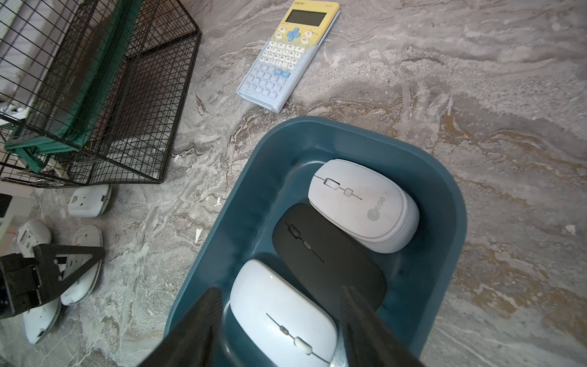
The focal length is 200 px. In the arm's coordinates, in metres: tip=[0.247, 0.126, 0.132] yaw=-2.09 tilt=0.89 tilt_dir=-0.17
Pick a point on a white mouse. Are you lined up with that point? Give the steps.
White mouse: at (288, 326)
Going straight down, the gripper lands at: (326, 281)
Error right in the image: about -0.034 m
Error up in the image: about -0.033 m
Image right, in the arm's axes = (cos(yaw), sin(yaw)) = (cos(-2.09), sin(-2.09)) = (-0.496, -0.868)
Image up, in the arm's axes = (-sin(yaw), cos(yaw)) = (0.868, -0.496)
Move = error right * image right + error up * image up = -0.034 * (-0.496, -0.868) + (-0.033) * (0.868, -0.496) = (-0.012, 0.046) m
Target = tip + move = (0.247, 0.126) + (-0.012, 0.046) = (0.235, 0.172) m
Distance to move = sqrt((-0.012)^2 + 0.046^2) = 0.048 m
Lined up (within 0.02 m)? 0.048 >= 0.02, so no
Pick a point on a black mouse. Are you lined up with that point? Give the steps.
Black mouse: at (325, 257)
Going straight down, the gripper lands at: (326, 281)
Error right in the image: about 0.000 m
Error up in the image: about 0.018 m
Image right, in the arm's axes = (cos(yaw), sin(yaw)) = (cos(-2.09), sin(-2.09)) = (-0.496, -0.868)
Image up, in the arm's axes = (-sin(yaw), cos(yaw)) = (0.868, -0.496)
Move = error right * image right + error up * image up = 0.000 * (-0.496, -0.868) + 0.018 * (0.868, -0.496) = (0.016, -0.009) m
Target = tip + move = (0.247, 0.126) + (0.016, -0.009) = (0.263, 0.117) m
Distance to move = sqrt(0.016^2 + (-0.009)^2) = 0.018 m
Lined up (within 0.02 m)? 0.018 < 0.02, so yes
